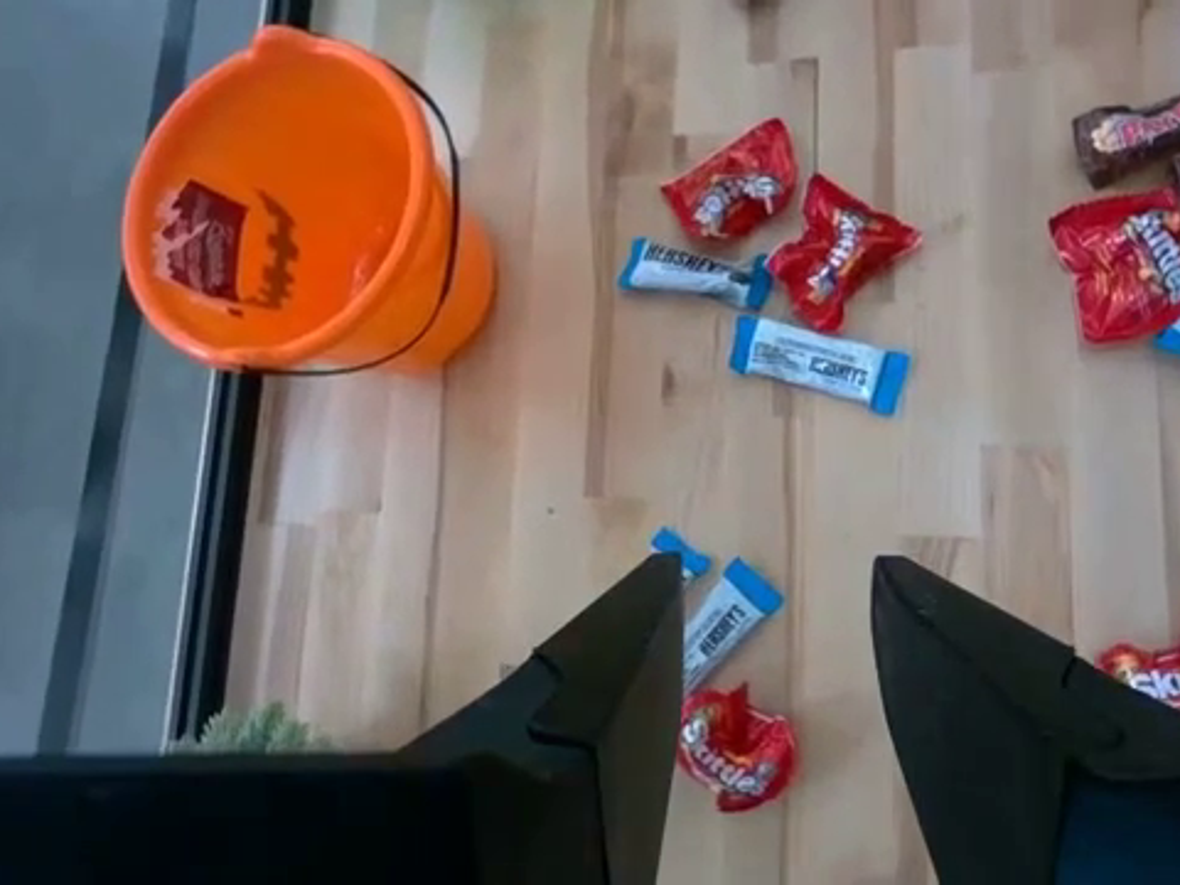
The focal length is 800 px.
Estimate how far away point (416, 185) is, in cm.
35.9
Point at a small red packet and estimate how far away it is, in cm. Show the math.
Location: (1119, 234)
Endpoints: (1120, 198), (1161, 330)
Apparent size = √((1161 − 1120)² + (330 − 198)²) = 138 px
Real size ≈ 6.9 cm
Distance = focal length × real size / apparent size = 800 × 6.9 / 138 = 40.0 cm
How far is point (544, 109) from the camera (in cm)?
50.8
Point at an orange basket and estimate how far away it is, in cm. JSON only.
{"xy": [298, 229], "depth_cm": 47.1}
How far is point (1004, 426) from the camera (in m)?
0.418
